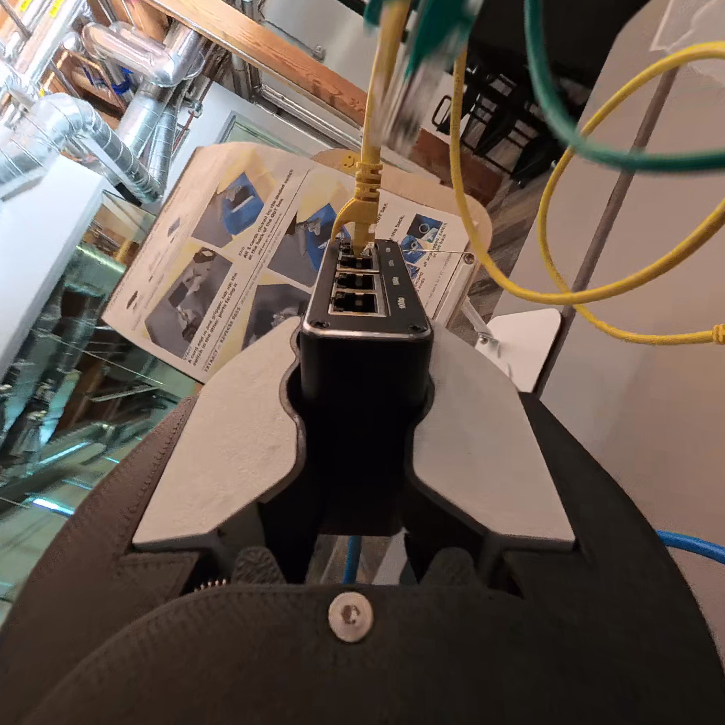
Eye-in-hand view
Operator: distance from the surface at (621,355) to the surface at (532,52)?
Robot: Roughly 29.0 centimetres.
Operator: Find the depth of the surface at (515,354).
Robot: Roughly 48.9 centimetres.
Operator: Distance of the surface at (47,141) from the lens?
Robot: I'd estimate 214.0 centimetres.
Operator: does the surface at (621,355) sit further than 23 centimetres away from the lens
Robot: Yes
